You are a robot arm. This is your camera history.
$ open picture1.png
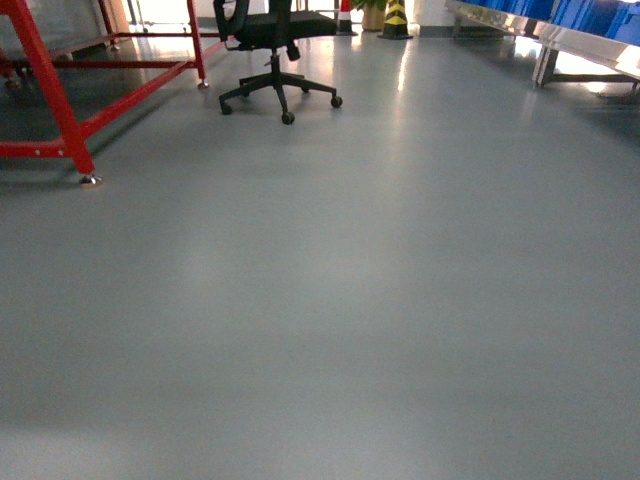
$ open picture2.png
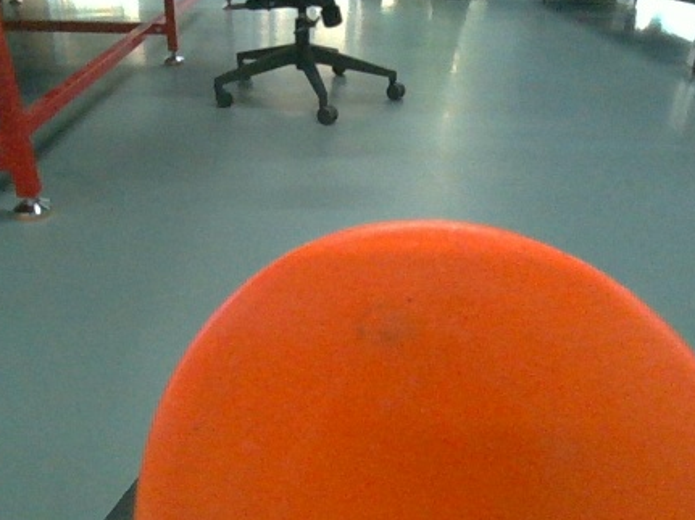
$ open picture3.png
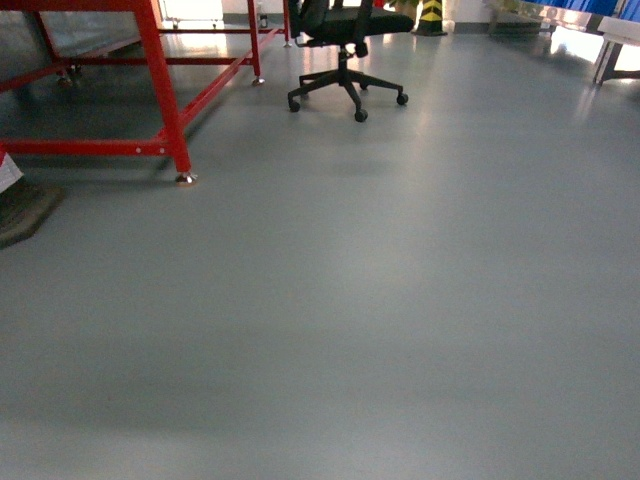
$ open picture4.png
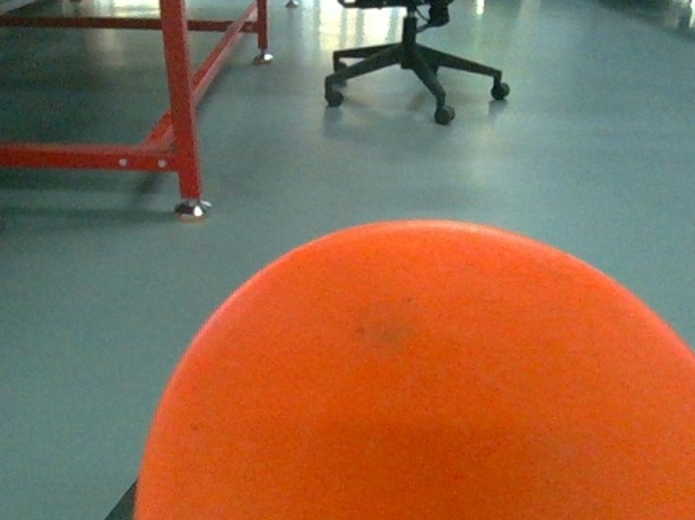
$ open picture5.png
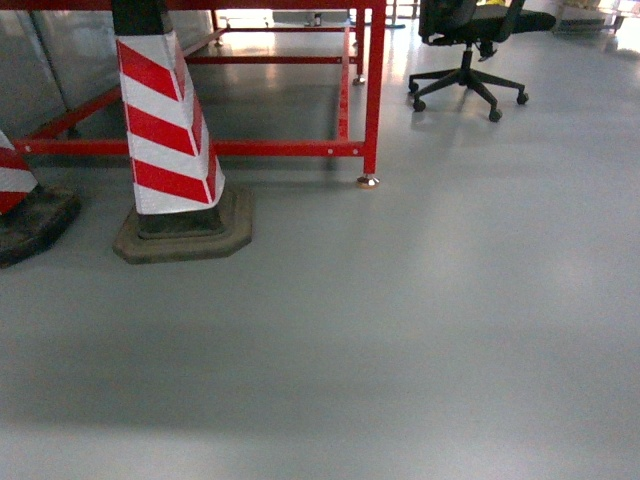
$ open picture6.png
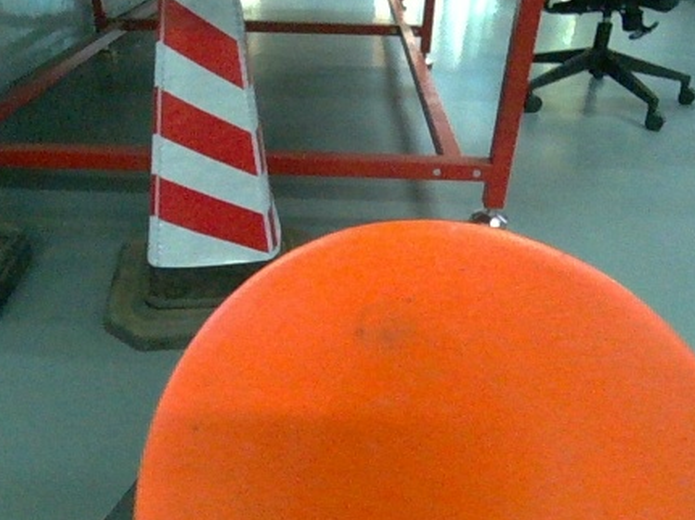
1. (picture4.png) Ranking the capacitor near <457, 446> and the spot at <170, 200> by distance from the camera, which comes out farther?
The spot at <170, 200>.
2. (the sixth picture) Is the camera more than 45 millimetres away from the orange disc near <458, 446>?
Yes.
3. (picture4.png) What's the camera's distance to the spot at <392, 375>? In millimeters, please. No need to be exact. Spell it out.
Seventy millimetres.
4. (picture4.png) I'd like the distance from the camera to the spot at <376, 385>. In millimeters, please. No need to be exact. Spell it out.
Sixty-nine millimetres.
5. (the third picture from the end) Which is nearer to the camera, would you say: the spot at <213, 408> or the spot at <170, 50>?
The spot at <213, 408>.
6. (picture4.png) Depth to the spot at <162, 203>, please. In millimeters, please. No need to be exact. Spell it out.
One thousand four hundred fifty-four millimetres.
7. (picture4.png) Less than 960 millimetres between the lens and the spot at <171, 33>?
No.
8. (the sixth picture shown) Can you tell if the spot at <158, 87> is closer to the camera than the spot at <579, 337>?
No.
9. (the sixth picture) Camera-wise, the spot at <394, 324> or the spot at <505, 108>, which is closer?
The spot at <394, 324>.
